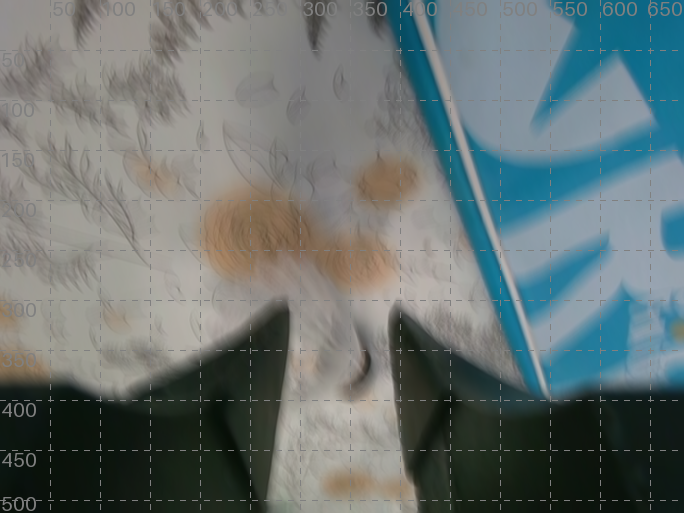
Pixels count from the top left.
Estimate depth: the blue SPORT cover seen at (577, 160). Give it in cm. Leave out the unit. 13.9
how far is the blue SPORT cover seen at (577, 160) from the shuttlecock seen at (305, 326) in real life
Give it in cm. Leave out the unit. 12.4
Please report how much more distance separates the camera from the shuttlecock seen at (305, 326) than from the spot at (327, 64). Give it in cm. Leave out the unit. 6.0
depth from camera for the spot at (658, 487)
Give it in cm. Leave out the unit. 2.9
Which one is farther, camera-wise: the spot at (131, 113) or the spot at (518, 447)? spot at (131, 113)
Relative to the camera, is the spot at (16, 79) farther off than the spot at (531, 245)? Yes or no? no
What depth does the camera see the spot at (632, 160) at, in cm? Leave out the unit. 14.1
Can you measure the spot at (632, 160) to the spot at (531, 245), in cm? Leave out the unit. 4.3
